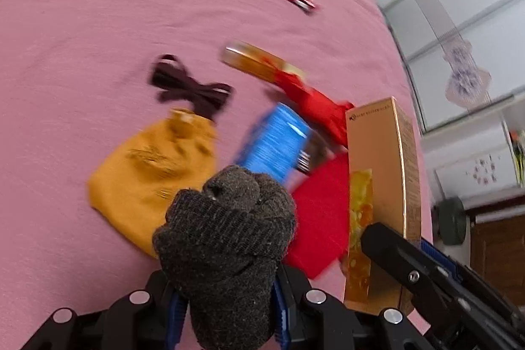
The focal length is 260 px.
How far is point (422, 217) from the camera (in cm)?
44.3
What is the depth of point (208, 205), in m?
0.083
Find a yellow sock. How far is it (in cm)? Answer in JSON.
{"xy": [150, 181], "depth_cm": 22.4}
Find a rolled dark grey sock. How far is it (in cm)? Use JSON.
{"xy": [227, 240], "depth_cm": 7.8}
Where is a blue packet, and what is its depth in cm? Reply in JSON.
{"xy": [273, 143], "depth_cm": 25.0}
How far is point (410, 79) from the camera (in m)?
1.426
